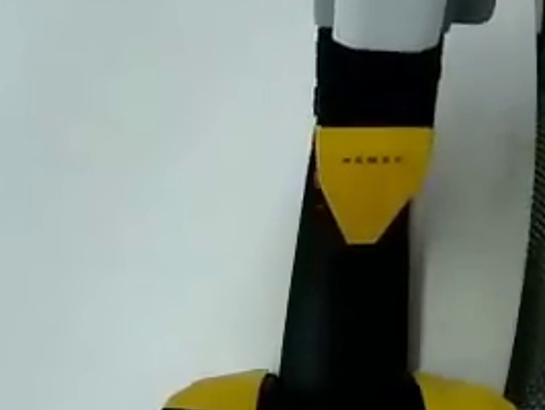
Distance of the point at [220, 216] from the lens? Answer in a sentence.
Looking through the camera, the point at [220, 216] is about 0.168 m away.

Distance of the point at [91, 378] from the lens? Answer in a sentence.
Looking through the camera, the point at [91, 378] is about 0.142 m away.

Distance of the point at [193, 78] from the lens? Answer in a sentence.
Looking through the camera, the point at [193, 78] is about 0.212 m away.

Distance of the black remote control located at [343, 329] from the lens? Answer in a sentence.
Looking through the camera, the black remote control located at [343, 329] is about 0.125 m away.

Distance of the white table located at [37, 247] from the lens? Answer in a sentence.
Looking through the camera, the white table located at [37, 247] is about 0.175 m away.

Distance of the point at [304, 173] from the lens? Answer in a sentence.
Looking through the camera, the point at [304, 173] is about 0.172 m away.

